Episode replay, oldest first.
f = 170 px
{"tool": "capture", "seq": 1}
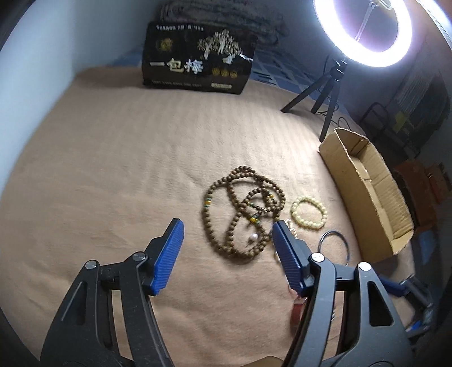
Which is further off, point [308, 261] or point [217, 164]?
point [217, 164]
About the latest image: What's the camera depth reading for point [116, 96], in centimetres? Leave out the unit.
28.0
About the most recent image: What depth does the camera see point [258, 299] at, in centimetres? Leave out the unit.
14.8
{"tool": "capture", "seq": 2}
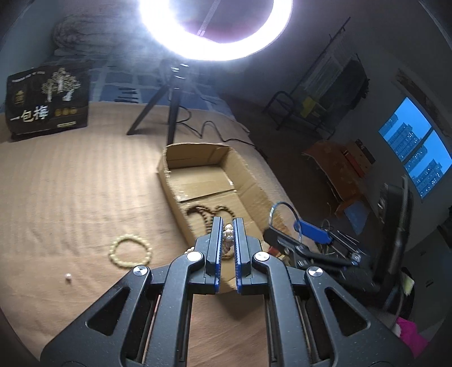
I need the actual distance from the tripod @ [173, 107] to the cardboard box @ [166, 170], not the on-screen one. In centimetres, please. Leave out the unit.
14.2
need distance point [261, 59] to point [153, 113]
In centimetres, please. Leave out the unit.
159.7
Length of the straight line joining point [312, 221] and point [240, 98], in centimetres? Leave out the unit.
151.8
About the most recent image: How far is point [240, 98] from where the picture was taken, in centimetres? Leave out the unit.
185.5
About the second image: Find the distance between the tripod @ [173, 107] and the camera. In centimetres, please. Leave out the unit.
31.8
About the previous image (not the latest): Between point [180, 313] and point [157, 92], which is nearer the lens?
point [180, 313]
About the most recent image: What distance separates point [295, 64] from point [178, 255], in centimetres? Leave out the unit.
208.3
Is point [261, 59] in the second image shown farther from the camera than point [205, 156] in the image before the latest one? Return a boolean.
true
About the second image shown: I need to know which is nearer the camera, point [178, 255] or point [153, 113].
point [178, 255]
